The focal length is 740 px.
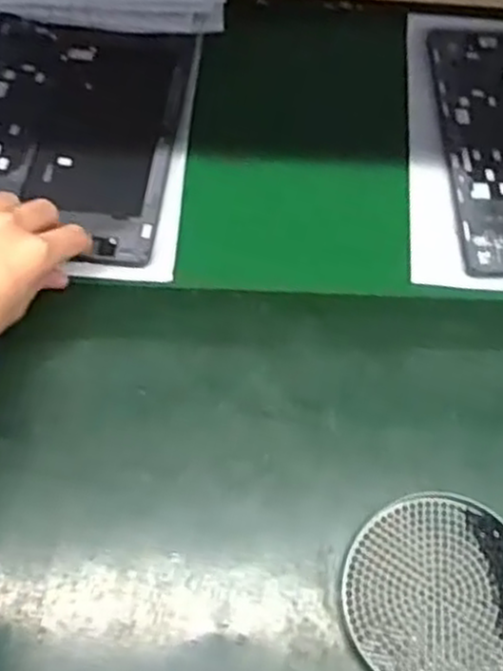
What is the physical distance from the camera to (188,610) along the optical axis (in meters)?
0.44

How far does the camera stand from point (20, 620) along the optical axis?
44.1 cm

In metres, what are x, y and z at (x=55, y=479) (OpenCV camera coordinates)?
(-0.124, 0.092, 0.489)

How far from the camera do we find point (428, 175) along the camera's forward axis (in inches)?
22.56

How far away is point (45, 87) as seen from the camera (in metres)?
0.62

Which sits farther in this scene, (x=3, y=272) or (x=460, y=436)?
(x=460, y=436)

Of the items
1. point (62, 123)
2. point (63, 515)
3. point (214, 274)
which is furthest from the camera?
point (62, 123)

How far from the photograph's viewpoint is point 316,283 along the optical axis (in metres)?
0.53

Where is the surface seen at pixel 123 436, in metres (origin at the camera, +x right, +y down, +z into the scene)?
(-0.083, 0.066, 0.496)

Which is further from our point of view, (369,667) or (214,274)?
(214,274)

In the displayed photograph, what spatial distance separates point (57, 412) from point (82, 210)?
0.485 feet

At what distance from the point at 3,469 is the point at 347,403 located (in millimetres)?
224

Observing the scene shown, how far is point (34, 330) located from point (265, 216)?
183 mm

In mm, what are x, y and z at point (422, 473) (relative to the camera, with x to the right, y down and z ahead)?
(112, 90, 477)

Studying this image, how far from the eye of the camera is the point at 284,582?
44.7 cm

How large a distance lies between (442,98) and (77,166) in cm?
30.2

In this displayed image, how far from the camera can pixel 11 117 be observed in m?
0.60

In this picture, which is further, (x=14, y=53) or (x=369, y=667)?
(x=14, y=53)

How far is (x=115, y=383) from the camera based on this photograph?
1.664ft

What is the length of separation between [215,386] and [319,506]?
10.5 centimetres

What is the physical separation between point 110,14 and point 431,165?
0.28 metres

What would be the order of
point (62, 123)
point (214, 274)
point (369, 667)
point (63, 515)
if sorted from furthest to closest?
point (62, 123) → point (214, 274) → point (63, 515) → point (369, 667)

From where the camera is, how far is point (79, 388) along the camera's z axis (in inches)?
20.01
